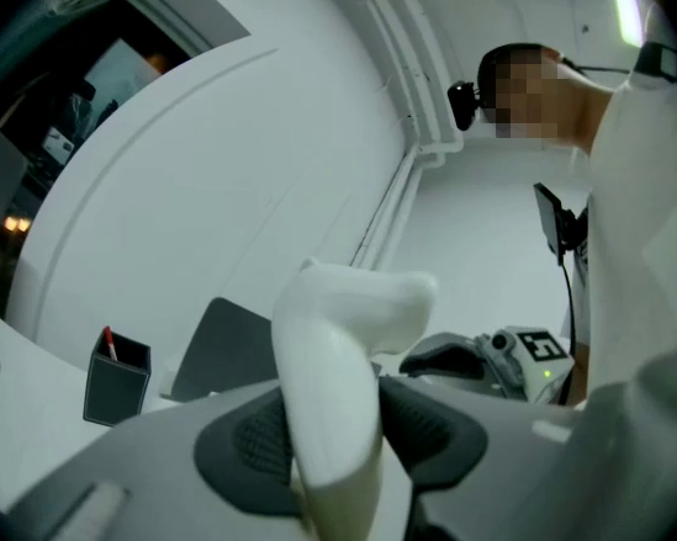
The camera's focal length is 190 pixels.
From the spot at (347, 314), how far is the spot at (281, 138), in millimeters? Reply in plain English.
Best guess: 742 mm.
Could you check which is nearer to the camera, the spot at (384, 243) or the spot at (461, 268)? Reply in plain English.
It's the spot at (461, 268).
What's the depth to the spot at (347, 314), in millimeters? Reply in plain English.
Looks like 91 mm.
